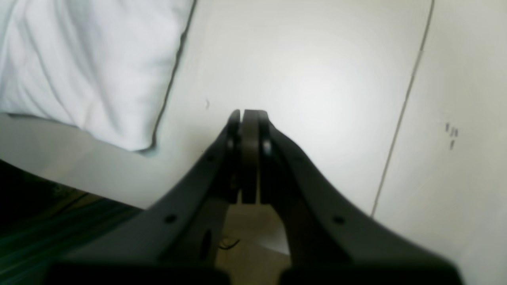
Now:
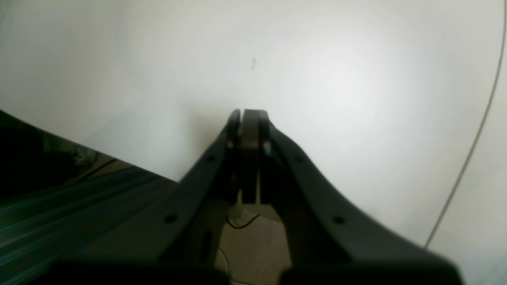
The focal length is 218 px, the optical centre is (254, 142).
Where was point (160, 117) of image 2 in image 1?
[130, 152]
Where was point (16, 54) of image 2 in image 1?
out of view
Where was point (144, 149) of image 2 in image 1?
[116, 182]
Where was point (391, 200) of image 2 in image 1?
hidden
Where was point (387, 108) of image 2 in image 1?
[320, 136]
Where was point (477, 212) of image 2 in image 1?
[401, 219]
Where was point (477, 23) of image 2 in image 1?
[381, 67]
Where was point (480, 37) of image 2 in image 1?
[384, 77]
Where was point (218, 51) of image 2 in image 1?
[178, 94]
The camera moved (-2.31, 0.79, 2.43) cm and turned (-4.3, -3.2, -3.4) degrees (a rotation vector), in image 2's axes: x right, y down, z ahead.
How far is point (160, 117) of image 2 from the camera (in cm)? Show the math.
In image 1: (130, 152)
Lens distortion: small
Without the rotation = (130, 152) rotated by (4.3, 3.2, 3.4) degrees = (146, 129)
Parallax in x = 146 - 160 = -14 px
Pixels from centre = 146 - 254 = -108 px
Depth = (focal length * move right - pixels from centre * move ahead) / parallax = (218 * (-2.31) - (-108) * 2.43) / (-14) = (-503.58 - (-262.44)) / (-14) = -241.14 / (-14) = 17.2 cm
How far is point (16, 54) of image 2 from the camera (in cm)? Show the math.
In image 1: out of view, so can't triangulate
Depth ≈ 18.2 cm
